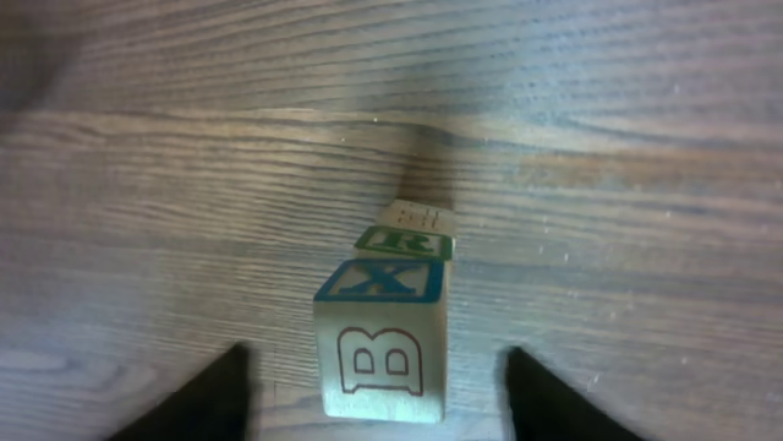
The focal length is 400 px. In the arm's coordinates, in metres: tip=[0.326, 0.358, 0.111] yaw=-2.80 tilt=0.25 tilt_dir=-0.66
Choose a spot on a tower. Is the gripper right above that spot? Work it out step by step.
Tower: pixel (381, 355)
Where the gripper would land: (387, 364)
Error right in the image: about -0.001 m
Error up in the image: about 0.006 m
Image right, in the arm's axes = (cos(yaw), sin(yaw)) = (cos(-2.80), sin(-2.80)) = (-0.942, -0.335)
Image up, in the arm's axes = (-sin(yaw), cos(yaw)) = (0.335, -0.942)
Move = error right * image right + error up * image up = -0.001 * (-0.942, -0.335) + 0.006 * (0.335, -0.942) = (0.003, -0.005) m
New position = tip + move = (0.326, 0.358) + (0.003, -0.005) = (0.329, 0.353) m
Length of the move = sqrt(0.003^2 + (-0.005)^2) = 0.006 m
Lined up (within 0.02 m)? 0.006 < 0.02, so yes
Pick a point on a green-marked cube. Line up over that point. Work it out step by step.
Green-marked cube: pixel (408, 240)
Where the gripper would land: (387, 364)
Error right in the image: about 0.001 m
Error up in the image: about 0.020 m
Image right, in the arm's axes = (cos(yaw), sin(yaw)) = (cos(-2.80), sin(-2.80)) = (-0.942, -0.335)
Image up, in the arm's axes = (-sin(yaw), cos(yaw)) = (0.335, -0.942)
Move = error right * image right + error up * image up = 0.001 * (-0.942, -0.335) + 0.020 * (0.335, -0.942) = (0.006, -0.019) m
New position = tip + move = (0.326, 0.358) + (0.006, -0.019) = (0.332, 0.339) m
Length of the move = sqrt(0.006^2 + (-0.019)^2) = 0.01992 m
Lined up before the move (within 0.02 m)? 0.01992 < 0.02, so yes
